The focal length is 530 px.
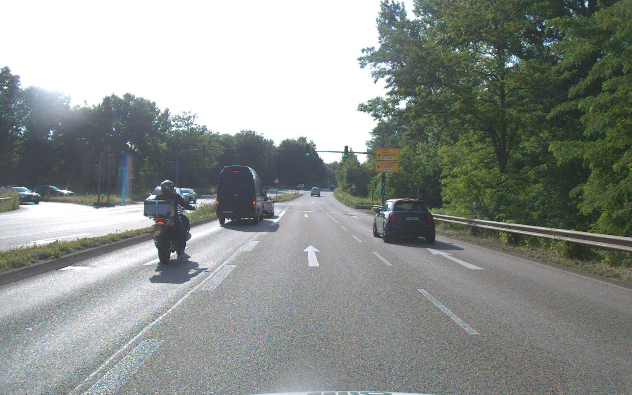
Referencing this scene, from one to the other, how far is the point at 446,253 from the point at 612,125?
5.78 meters

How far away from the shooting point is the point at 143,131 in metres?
76.4

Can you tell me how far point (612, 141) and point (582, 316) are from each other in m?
11.0

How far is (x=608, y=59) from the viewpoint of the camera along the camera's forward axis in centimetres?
1585

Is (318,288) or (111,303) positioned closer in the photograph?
(111,303)

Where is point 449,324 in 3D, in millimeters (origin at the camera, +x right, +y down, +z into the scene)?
(1557, 1510, 6467)

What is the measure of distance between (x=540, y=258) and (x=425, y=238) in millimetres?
4048

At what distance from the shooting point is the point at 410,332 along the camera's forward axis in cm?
608

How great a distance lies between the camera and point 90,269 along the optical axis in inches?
432

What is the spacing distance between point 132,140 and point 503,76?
194 feet

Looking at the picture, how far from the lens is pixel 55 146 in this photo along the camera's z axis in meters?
70.6

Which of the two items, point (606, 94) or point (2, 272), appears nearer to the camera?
point (2, 272)

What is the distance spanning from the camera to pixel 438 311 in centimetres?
719

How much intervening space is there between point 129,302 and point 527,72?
82.9 ft

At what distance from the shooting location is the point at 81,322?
6.33 metres

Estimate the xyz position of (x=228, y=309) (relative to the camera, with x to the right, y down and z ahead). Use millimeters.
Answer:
(-1250, 1477, 7153)

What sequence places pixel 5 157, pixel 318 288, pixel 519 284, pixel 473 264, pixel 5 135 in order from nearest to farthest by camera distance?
1. pixel 318 288
2. pixel 519 284
3. pixel 473 264
4. pixel 5 135
5. pixel 5 157

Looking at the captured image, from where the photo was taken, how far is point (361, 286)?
362 inches

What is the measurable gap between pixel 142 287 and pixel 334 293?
126 inches

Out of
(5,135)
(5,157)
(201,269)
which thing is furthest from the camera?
(5,157)

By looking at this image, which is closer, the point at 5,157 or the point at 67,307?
the point at 67,307

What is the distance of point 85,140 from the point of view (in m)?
71.9

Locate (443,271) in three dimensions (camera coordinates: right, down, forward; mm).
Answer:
(2568, 1546, 11187)
